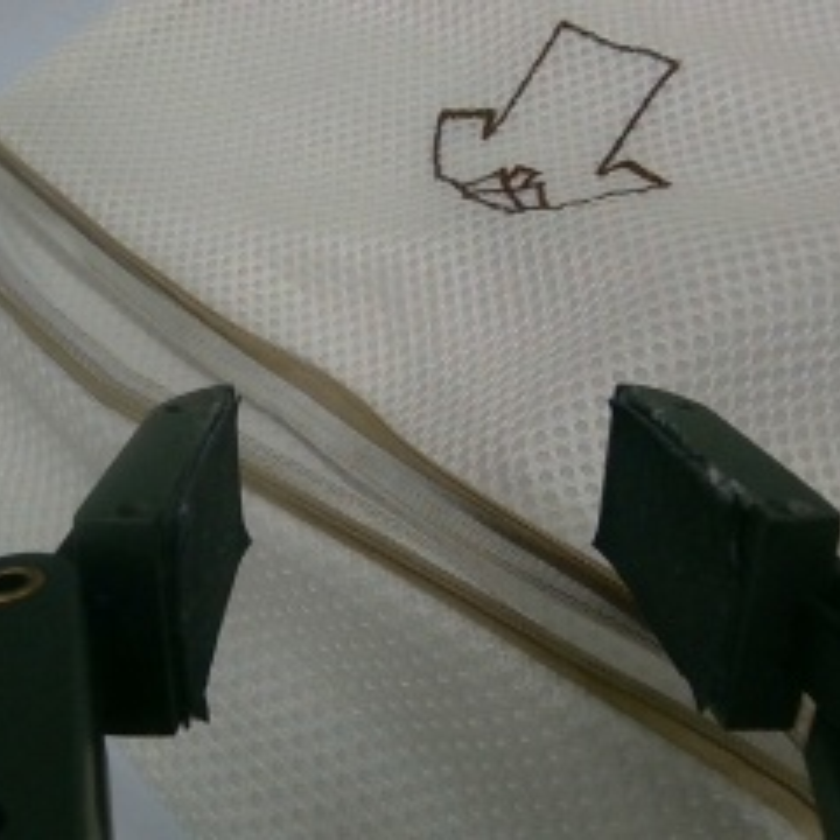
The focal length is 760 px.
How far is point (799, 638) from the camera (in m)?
0.073
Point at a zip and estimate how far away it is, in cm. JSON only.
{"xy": [761, 775], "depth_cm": 9.6}
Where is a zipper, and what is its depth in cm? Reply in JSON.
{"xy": [334, 414], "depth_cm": 16.2}
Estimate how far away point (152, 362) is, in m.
0.177
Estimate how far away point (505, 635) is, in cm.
12.6
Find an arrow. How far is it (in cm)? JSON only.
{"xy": [526, 159], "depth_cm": 18.7}
